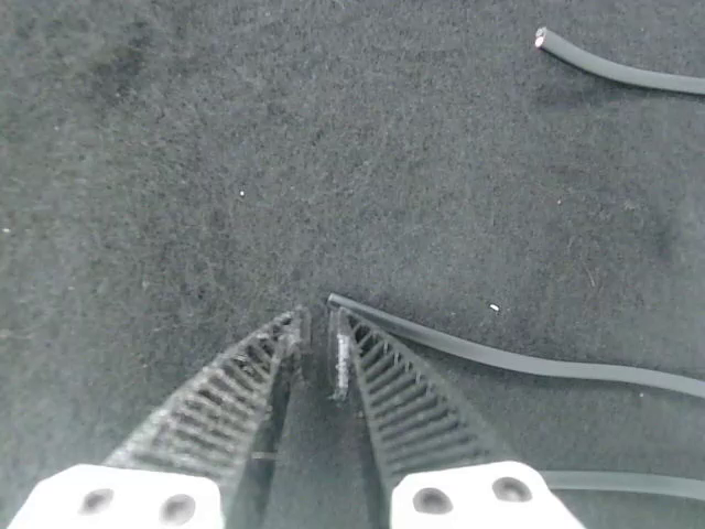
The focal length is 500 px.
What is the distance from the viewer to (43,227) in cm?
13.0

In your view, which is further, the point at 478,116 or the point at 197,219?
the point at 478,116

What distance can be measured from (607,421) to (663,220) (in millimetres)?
68

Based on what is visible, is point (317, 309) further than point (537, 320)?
No

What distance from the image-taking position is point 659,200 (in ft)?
0.544

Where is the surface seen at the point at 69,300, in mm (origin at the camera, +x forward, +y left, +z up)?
(127, 70, -11)

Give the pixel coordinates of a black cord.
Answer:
(496,355)

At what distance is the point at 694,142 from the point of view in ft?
0.555

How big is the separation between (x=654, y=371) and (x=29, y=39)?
0.684 ft

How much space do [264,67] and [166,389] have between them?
0.301 ft

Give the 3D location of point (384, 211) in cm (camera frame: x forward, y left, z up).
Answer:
(14.2, -1.1, 1.3)

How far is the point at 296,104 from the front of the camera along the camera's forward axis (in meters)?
0.142

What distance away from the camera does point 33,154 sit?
132 millimetres

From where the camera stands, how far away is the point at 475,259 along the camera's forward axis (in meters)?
0.154

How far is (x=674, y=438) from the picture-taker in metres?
0.159

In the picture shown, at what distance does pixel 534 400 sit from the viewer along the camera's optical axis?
15.4 cm

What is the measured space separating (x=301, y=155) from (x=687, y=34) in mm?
144
